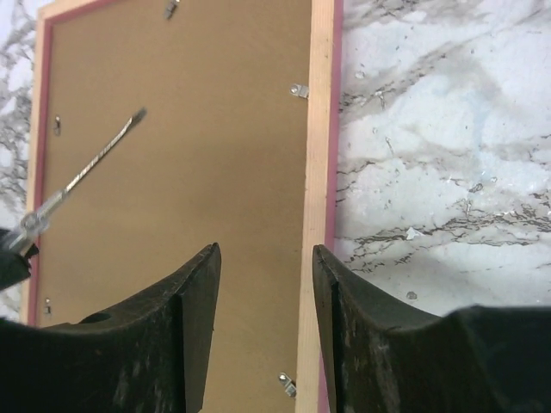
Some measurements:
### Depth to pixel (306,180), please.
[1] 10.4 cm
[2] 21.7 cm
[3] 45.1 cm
2

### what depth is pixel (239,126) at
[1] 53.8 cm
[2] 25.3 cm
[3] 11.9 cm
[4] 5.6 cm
2

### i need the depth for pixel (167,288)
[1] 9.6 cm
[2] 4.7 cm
1

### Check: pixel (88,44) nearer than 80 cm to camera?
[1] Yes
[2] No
1

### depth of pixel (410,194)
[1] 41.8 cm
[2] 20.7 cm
2

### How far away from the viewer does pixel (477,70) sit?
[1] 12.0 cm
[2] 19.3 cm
2

